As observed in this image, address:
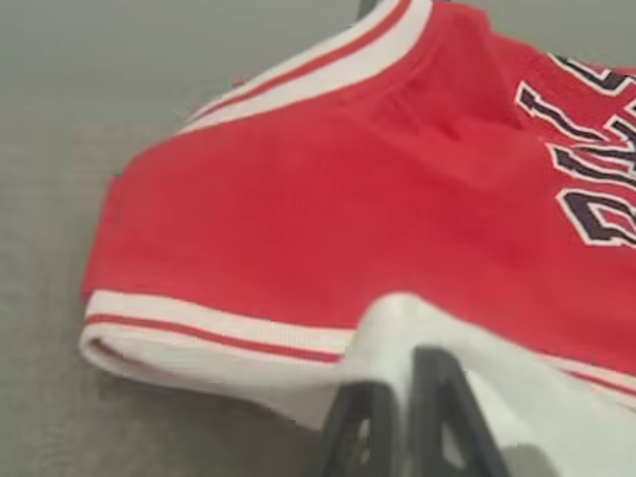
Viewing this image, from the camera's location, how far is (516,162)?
248 millimetres

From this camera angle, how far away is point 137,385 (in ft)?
0.583

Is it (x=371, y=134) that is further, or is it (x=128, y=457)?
(x=371, y=134)

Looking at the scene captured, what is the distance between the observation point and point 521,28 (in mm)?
603

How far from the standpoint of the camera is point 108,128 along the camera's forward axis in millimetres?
270

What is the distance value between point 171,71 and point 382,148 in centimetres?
39.0

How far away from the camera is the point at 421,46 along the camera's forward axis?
245mm

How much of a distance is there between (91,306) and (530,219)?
5.11 inches

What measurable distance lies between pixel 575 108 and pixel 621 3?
35.9 centimetres

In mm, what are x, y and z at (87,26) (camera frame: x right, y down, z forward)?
(-154, -142, 553)

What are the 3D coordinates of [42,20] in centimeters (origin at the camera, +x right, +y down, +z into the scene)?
(-18.1, -14.4, 54.7)

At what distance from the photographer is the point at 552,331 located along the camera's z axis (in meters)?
0.188

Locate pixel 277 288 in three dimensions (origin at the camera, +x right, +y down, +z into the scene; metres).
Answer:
(-0.009, 0.012, 0.184)

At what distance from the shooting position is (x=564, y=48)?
61.8cm

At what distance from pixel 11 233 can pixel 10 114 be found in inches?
2.76

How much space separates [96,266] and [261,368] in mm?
49

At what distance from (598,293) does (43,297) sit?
0.482ft

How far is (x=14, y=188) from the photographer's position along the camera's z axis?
23.4 centimetres

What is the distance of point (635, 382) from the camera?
174 millimetres
